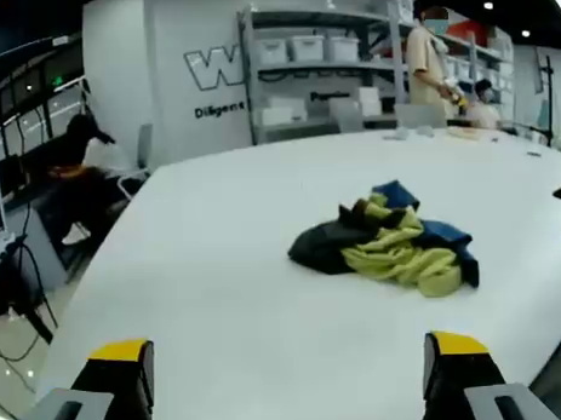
<question>Figure out whether the spot at pixel column 494, row 199 or the spot at pixel column 411, row 329 is nearer the camera.</question>
<answer>spot at pixel column 411, row 329</answer>
<question>What's farther from the viewpoint: the spot at pixel column 358, row 168 or the spot at pixel column 139, row 229?</question>
<answer>spot at pixel column 358, row 168</answer>
<question>How far is the spot at pixel column 233, row 68 located from the spot at pixel column 358, row 168? Answer in m. Digits only.</question>
<answer>2.323</answer>
